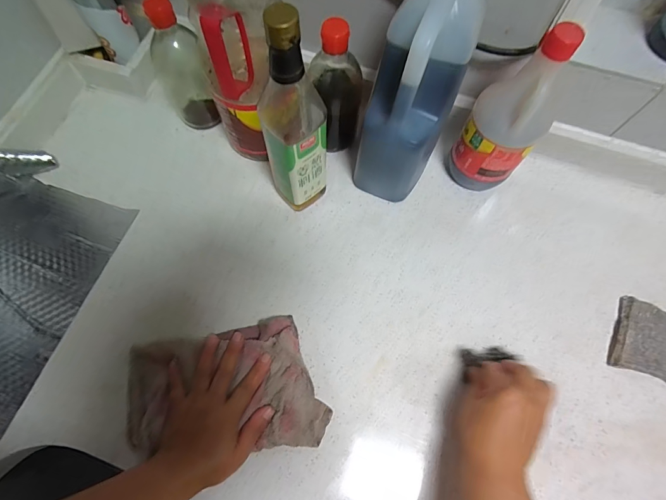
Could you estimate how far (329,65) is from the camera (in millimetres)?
428

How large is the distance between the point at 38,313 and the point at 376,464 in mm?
475

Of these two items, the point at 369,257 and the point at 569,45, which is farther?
the point at 369,257

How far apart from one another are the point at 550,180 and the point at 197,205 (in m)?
0.523

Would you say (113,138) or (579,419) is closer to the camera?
(579,419)

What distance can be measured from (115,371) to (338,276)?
1.025 feet

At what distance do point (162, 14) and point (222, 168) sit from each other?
194 millimetres

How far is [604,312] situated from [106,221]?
69.7 cm

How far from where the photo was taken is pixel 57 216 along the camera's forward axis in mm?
507

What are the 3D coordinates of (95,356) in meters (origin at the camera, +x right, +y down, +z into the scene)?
(-0.303, 0.136, 0.436)

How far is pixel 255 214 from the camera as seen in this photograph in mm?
507

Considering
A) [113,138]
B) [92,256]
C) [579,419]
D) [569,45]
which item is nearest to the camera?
[569,45]

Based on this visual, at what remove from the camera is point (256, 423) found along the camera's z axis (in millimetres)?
390

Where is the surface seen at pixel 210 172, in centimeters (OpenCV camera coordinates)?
(-18.4, -11.6, 53.1)

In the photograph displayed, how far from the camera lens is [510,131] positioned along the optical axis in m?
0.413

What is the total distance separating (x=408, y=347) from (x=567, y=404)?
19.5 centimetres

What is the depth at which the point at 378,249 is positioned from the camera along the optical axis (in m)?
0.495

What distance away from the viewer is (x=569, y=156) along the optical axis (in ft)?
1.825

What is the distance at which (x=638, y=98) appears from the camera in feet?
1.498

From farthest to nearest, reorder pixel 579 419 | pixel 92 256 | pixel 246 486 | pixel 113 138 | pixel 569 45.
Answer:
1. pixel 113 138
2. pixel 92 256
3. pixel 579 419
4. pixel 246 486
5. pixel 569 45

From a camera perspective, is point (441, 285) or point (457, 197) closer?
point (441, 285)

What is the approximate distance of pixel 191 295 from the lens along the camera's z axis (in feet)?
1.526

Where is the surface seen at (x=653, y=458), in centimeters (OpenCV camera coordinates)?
(36.9, 24.1, 41.8)
